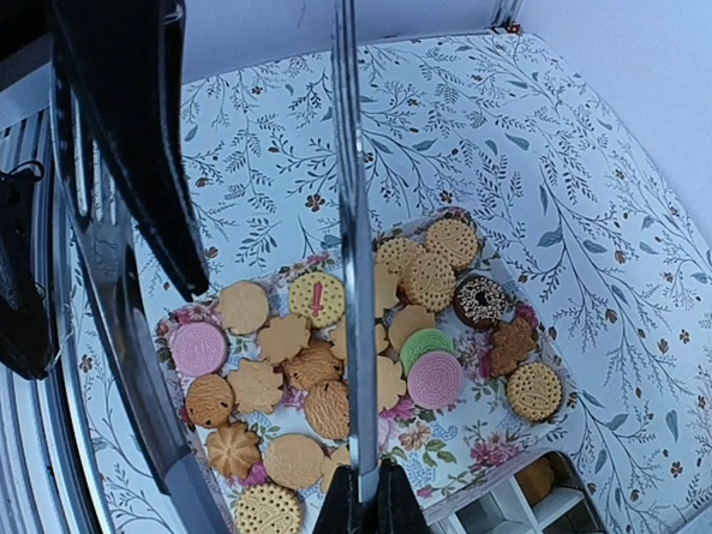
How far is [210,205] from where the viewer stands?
0.37 m

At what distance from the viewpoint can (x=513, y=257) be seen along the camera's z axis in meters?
0.36

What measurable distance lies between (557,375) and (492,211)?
0.17m

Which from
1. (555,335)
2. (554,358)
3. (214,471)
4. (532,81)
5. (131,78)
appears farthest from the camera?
(532,81)

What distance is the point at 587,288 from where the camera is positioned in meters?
0.35

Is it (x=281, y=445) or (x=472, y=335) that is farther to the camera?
(x=472, y=335)

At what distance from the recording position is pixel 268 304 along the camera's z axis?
310 mm

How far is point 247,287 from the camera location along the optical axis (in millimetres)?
308

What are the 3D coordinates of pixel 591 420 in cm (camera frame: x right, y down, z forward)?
(20.3, 13.3, 29.6)

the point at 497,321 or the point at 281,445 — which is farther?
the point at 497,321

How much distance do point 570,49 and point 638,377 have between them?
49.0cm

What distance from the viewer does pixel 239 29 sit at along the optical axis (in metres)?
0.48

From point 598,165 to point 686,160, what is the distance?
0.14m

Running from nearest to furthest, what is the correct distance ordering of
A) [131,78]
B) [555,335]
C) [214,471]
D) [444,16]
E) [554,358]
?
1. [131,78]
2. [214,471]
3. [554,358]
4. [555,335]
5. [444,16]

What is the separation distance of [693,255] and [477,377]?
13.51 inches

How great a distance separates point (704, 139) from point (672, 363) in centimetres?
28.3

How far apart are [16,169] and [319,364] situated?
438 mm

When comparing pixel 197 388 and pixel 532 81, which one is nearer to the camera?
pixel 197 388

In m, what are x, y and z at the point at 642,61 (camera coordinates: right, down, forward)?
(0.382, -0.277, 0.406)

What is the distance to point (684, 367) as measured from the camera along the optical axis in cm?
32.0

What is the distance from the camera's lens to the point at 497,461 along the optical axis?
266 millimetres

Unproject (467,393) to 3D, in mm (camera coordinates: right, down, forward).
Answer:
(87, 98, 301)

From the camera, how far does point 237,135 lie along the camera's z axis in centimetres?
40.8
